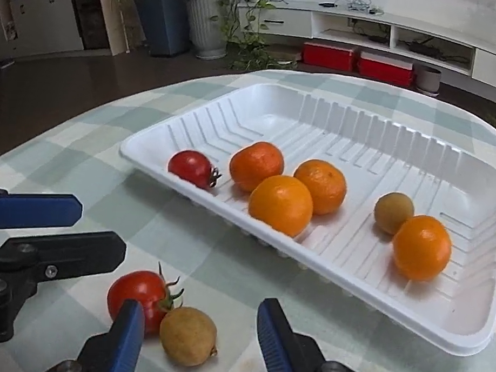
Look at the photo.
the tomato located at (x=193, y=166) camera depth: 22.7 centimetres.
true width of the brown fruit located at (x=187, y=332): 2.6 centimetres.
